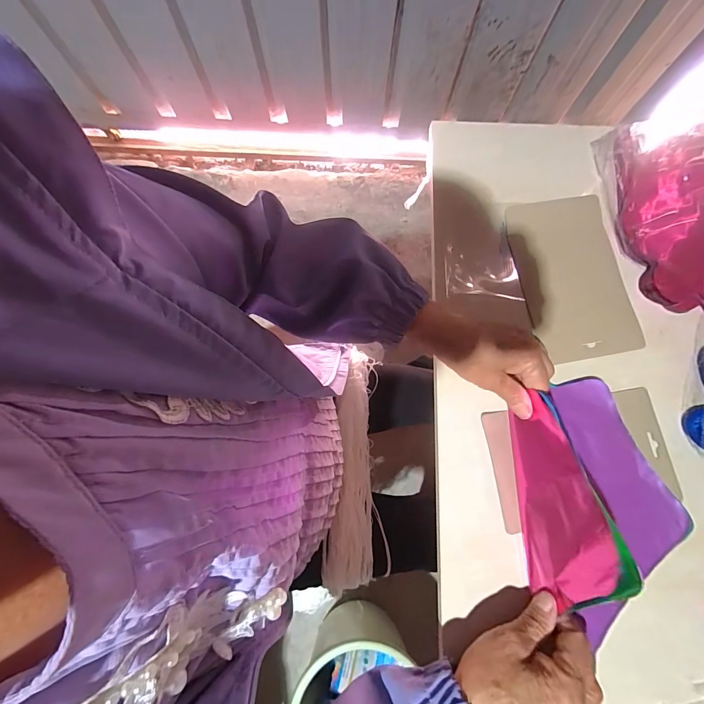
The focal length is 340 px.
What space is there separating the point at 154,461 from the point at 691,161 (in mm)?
595

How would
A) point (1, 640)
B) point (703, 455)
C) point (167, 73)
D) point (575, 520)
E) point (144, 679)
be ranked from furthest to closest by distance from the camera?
point (167, 73)
point (703, 455)
point (575, 520)
point (144, 679)
point (1, 640)

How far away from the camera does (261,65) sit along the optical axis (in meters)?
1.177

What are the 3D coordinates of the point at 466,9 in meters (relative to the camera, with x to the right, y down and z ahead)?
(0.315, -0.936, 0.940)

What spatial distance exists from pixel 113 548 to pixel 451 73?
1441mm

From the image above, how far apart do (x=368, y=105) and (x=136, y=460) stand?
1.448m

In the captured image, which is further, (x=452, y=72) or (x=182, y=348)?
(x=452, y=72)

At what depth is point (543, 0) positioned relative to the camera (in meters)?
0.901

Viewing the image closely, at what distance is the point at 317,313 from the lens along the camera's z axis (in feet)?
1.087

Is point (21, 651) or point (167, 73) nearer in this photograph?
point (21, 651)

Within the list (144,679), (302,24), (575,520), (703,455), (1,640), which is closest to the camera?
(1,640)

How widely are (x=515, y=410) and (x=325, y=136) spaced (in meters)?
1.365

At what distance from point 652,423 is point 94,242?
48.9 cm

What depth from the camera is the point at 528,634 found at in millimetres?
282

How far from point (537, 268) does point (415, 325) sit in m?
0.180

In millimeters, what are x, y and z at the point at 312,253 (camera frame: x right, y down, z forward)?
(-36, -88, 307)

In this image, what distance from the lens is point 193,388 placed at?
0.189 m

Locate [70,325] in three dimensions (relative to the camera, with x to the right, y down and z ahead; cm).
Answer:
(-11.6, -1.1, 14.2)

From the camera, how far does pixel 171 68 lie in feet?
3.879

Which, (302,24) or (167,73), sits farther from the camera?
(167,73)

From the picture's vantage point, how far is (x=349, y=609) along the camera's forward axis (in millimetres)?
998

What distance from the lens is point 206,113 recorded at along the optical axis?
4.237 feet

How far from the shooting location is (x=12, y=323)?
0.128 metres
